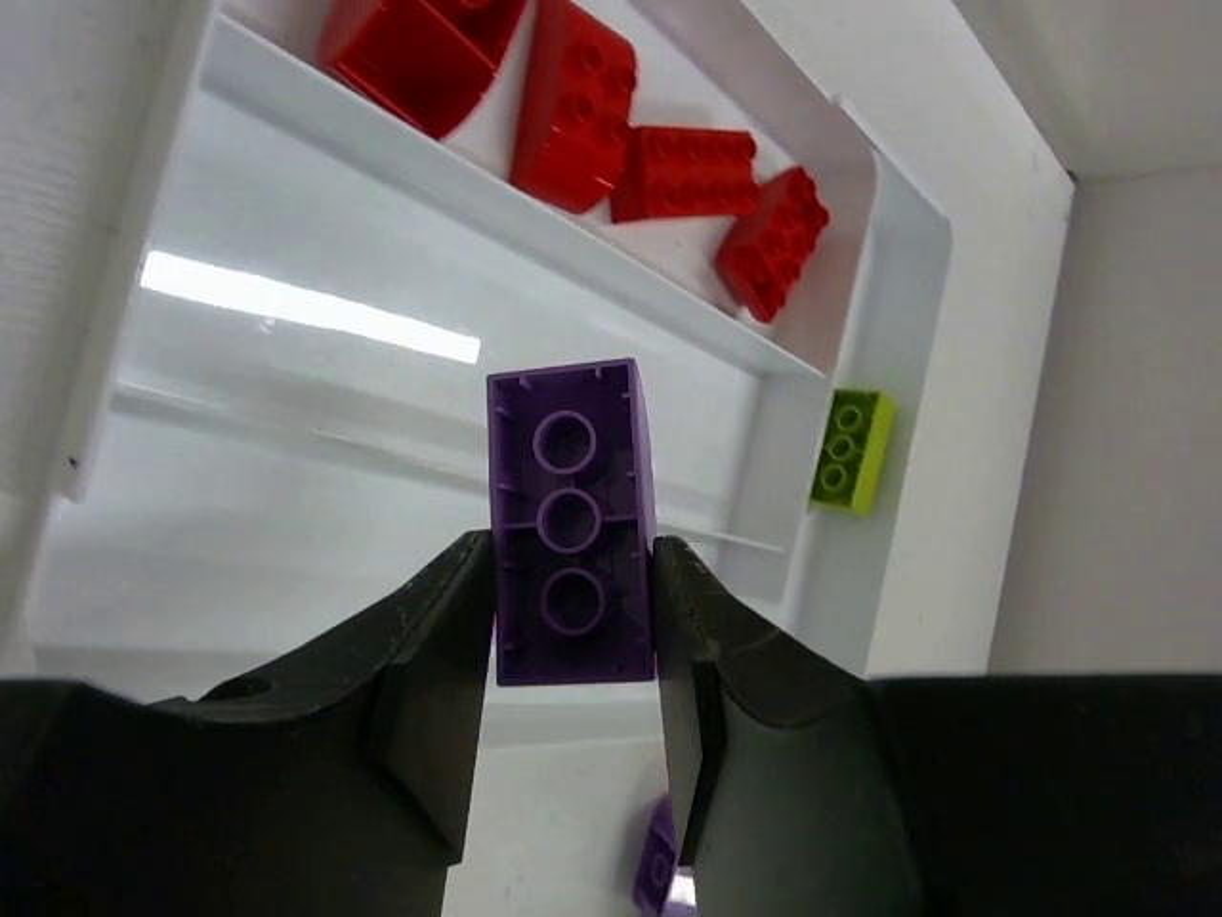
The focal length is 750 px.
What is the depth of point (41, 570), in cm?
16.5
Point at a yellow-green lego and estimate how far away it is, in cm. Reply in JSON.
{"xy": [860, 421], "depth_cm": 38.4}
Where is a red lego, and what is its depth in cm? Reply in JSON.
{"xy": [569, 148], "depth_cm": 23.3}
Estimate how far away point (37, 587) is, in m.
0.17
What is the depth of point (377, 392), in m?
0.22
